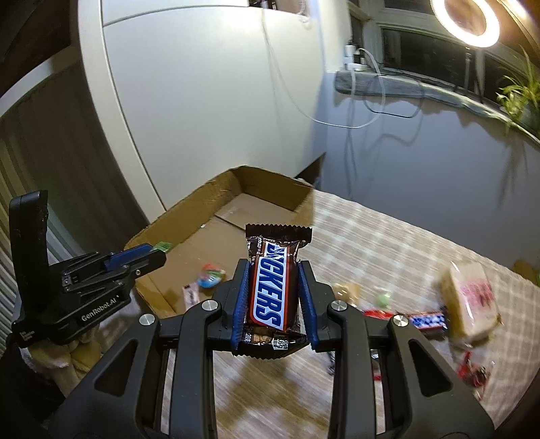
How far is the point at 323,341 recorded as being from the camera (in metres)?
0.063

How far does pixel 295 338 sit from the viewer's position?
0.300 ft

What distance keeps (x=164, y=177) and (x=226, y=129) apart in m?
0.165

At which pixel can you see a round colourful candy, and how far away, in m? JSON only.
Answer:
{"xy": [211, 275], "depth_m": 0.243}

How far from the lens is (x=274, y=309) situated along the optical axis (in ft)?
0.306

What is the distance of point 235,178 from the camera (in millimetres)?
384

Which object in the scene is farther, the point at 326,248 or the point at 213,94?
the point at 213,94

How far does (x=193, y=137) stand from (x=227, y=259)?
23.2cm

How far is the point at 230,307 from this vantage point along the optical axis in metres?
0.079

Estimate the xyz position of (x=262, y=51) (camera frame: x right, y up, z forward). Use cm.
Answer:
(-1.9, 37.5, 37.6)

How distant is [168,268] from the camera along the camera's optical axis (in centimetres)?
28.6

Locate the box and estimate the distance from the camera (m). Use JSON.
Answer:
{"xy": [202, 199], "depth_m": 0.343}

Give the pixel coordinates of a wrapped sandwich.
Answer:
(470, 300)

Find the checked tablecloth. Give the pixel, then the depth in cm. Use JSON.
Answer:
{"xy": [388, 243], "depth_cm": 27.4}

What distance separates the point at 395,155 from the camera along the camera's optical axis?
59.6cm

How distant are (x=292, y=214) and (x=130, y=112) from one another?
1.039ft

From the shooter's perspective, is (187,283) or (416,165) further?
(416,165)

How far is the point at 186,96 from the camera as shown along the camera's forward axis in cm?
30.4

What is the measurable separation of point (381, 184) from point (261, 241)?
720 mm

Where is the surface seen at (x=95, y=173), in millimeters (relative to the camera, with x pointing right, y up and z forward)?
(-363, 83, 310)

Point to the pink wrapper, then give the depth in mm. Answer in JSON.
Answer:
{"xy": [190, 295], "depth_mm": 239}

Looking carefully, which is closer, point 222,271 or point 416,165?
point 222,271
